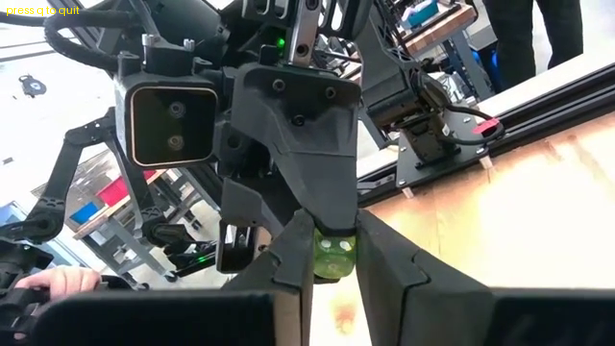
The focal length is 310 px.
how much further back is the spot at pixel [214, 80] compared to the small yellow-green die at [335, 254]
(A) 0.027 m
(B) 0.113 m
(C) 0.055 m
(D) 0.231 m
C

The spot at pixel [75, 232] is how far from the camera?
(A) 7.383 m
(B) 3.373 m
B

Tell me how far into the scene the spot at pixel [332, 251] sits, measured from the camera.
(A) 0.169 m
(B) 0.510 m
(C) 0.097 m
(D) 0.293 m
C

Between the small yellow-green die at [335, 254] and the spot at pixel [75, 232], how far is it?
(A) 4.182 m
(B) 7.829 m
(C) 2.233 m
A

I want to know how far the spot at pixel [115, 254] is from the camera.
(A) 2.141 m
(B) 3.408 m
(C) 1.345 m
B

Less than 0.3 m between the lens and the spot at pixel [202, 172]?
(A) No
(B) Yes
A

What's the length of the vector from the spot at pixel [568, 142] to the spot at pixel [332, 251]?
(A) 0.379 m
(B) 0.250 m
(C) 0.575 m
A

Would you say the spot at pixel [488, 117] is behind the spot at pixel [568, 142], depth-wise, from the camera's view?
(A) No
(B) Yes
B

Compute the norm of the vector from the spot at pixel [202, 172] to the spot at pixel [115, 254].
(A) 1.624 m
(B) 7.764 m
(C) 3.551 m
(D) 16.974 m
C

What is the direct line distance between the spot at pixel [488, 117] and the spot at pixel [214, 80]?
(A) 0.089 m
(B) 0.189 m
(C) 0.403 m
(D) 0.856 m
C

